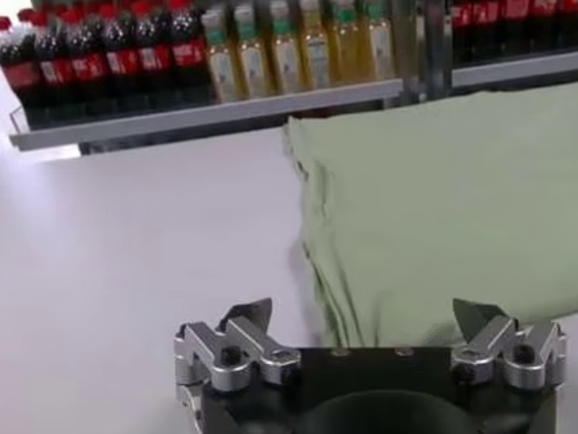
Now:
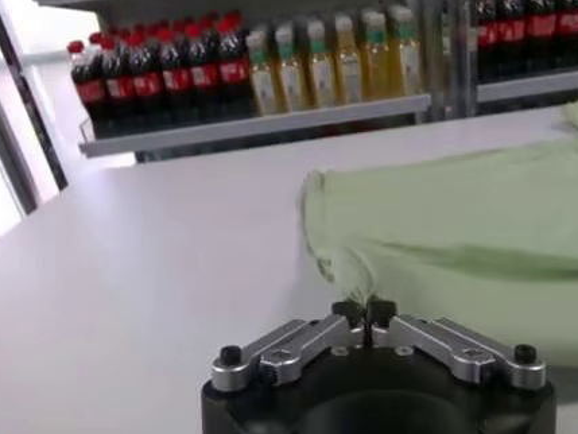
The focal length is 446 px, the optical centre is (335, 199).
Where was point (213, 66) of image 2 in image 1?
[165, 48]
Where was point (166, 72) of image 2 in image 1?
[110, 53]
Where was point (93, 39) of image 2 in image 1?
[23, 16]
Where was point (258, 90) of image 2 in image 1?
[216, 75]
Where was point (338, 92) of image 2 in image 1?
[304, 76]
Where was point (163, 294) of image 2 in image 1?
[107, 327]
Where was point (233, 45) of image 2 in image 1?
[187, 24]
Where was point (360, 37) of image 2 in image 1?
[327, 16]
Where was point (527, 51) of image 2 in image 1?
[501, 34]
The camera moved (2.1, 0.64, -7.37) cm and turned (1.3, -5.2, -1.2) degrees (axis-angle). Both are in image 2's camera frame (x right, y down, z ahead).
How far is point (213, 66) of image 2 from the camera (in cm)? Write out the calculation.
Match in image 1: (165, 48)
Lens distortion: small
Without the rotation = (165, 48) rotated by (-1.3, 5.2, 1.2) degrees = (214, 60)
Disparity in y = 60 - 66 = -6 px, too small to triangulate
Estimated depth: about 107.1 cm
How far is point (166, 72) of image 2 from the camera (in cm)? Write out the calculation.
Match in image 1: (110, 53)
Lens distortion: small
Without the rotation = (110, 53) rotated by (-1.3, 5.2, 1.2) degrees = (163, 66)
Disparity in y = 66 - 72 = -6 px, too small to triangulate
Estimated depth: about 106.9 cm
